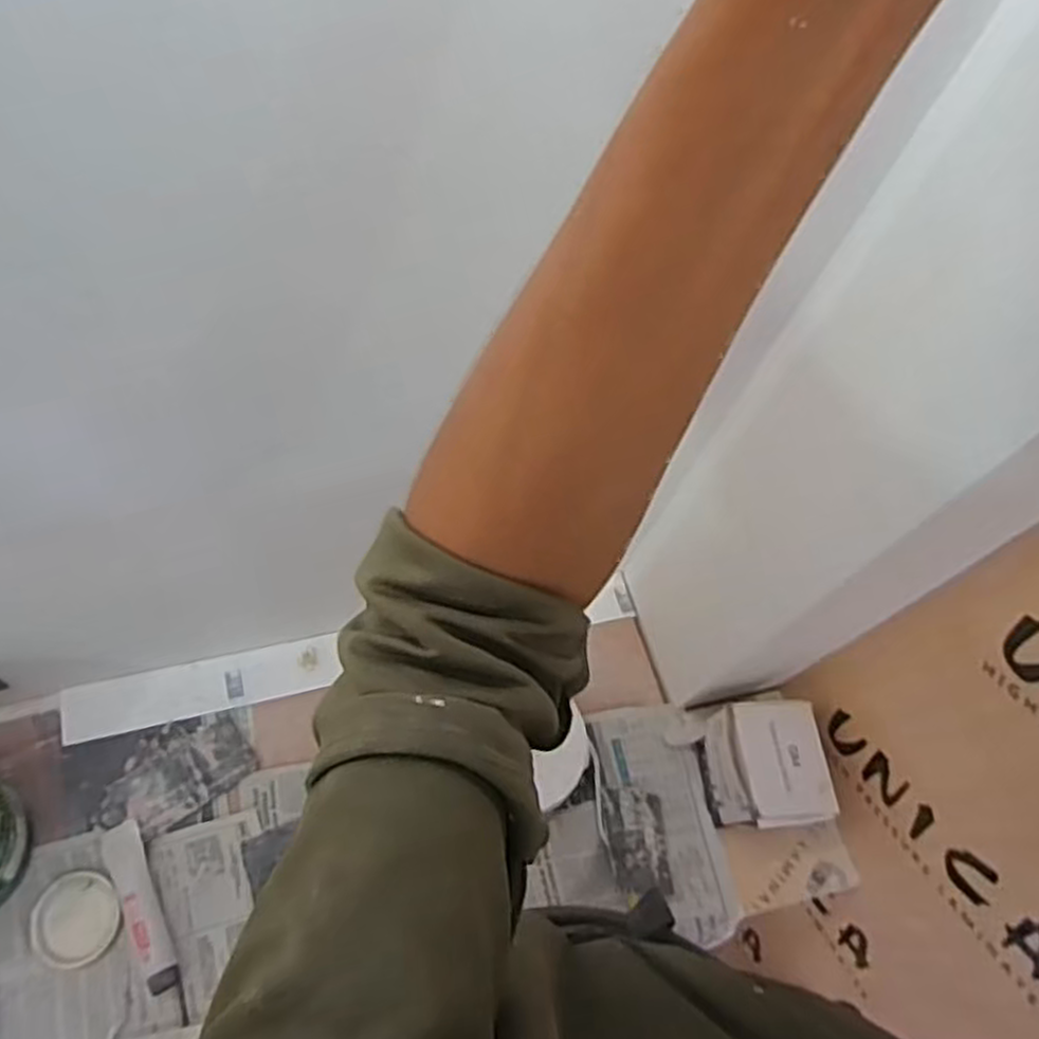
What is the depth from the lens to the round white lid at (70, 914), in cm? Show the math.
Edge pixels: (75, 870), (75, 969)
Physical size across the line of sight ≈ 10.4 cm
Size in pixels = 969 − 870 = 99 px
Focal length ≈ 820 px
Distance = focal length × physical size / size in pixels = 820 × 10.4 / 99 = 86.1 cm
